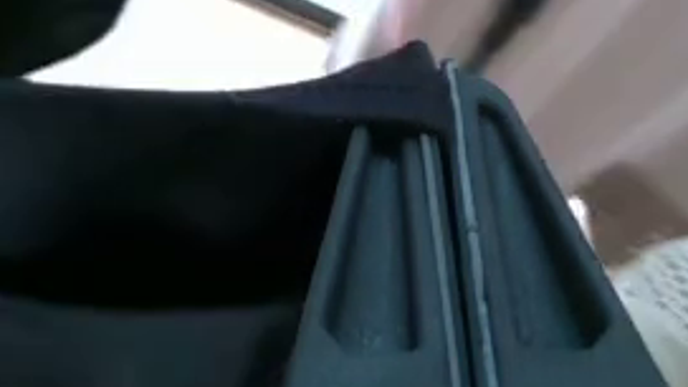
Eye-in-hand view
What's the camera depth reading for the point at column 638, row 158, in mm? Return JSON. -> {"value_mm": 1270}
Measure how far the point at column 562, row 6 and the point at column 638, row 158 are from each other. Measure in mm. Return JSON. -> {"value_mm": 423}
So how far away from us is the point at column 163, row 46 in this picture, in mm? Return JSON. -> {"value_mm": 1392}
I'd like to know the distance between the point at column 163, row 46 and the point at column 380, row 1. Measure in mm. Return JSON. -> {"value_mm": 488}
